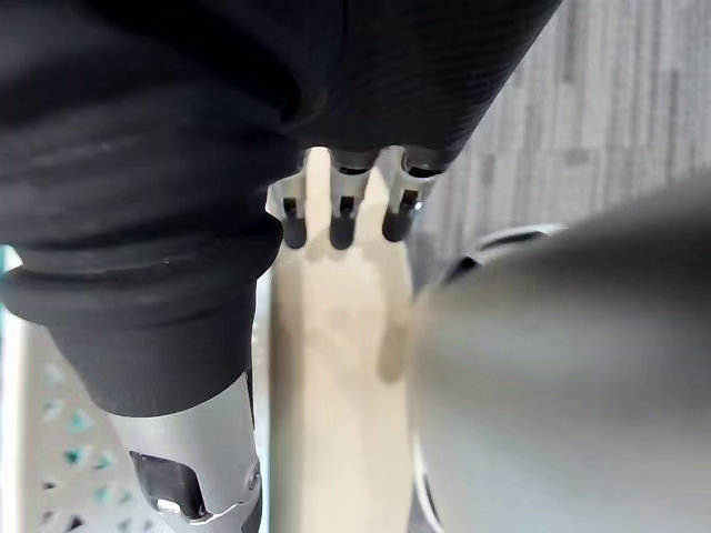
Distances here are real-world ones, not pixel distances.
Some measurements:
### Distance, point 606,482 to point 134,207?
About 15.5 centimetres

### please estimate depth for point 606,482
About 11.3 centimetres

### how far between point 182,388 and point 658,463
About 13.8 centimetres

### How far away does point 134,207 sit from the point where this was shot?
About 4.5 centimetres

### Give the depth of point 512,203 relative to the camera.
About 52.3 centimetres

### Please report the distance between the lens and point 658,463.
About 10.3 centimetres

